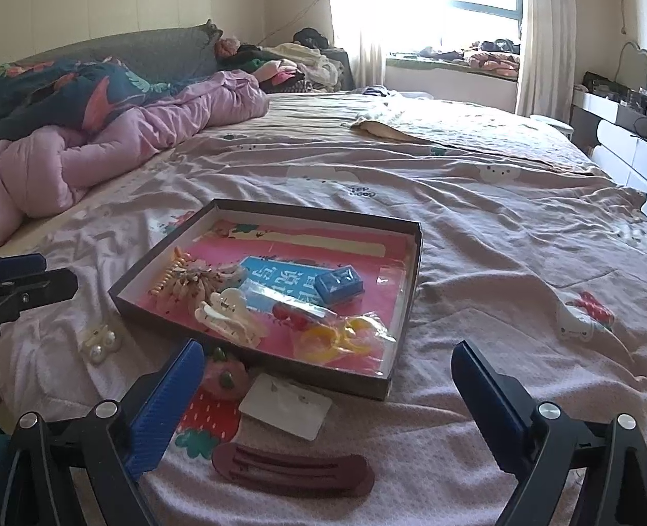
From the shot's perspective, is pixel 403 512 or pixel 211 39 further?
pixel 211 39

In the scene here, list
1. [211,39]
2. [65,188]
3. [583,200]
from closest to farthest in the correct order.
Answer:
[583,200] → [65,188] → [211,39]

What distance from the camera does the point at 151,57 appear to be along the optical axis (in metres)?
1.406

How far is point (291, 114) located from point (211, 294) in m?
1.113

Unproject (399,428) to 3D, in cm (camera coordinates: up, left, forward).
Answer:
(-12.2, -5.5, 20.7)

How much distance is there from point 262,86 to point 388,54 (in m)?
1.336

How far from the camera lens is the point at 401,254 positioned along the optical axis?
38.3 centimetres

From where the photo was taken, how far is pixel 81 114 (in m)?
0.614

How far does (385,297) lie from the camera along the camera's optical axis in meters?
0.325

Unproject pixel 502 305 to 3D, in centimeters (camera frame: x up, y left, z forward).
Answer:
(-4.5, -18.6, 29.3)

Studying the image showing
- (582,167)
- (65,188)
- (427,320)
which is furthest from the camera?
(582,167)

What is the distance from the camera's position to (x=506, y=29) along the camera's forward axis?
2.014m

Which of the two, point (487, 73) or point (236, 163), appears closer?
point (236, 163)

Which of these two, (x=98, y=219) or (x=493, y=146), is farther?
(x=493, y=146)

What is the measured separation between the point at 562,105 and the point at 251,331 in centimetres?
293.8

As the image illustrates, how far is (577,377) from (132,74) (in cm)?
126.0

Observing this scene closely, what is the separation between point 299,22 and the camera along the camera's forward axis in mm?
2352

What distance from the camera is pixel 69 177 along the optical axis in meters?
0.601

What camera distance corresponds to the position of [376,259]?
37.8 centimetres

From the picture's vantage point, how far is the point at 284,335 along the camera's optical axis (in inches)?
11.09

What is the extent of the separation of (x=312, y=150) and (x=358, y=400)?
59.7 centimetres

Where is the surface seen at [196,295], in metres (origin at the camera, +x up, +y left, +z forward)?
(-0.033, 0.129, 0.306)

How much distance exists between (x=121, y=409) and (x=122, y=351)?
9.75 inches
